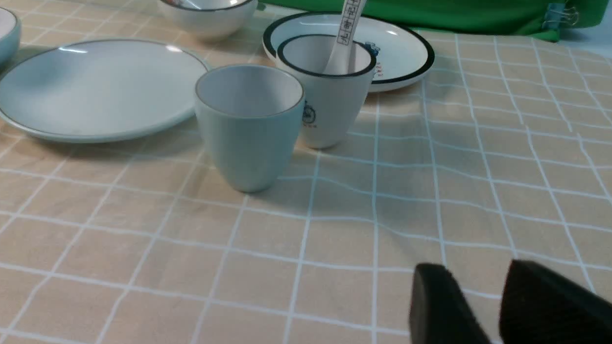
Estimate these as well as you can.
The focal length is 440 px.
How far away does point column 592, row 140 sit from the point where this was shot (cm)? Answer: 42.6 cm
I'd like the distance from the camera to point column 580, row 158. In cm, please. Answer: 40.0 cm
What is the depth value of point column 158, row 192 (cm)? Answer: 32.4 cm
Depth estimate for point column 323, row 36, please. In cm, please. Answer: 37.5 cm
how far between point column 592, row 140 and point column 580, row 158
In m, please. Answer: 0.042 m
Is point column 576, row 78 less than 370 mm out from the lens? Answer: No
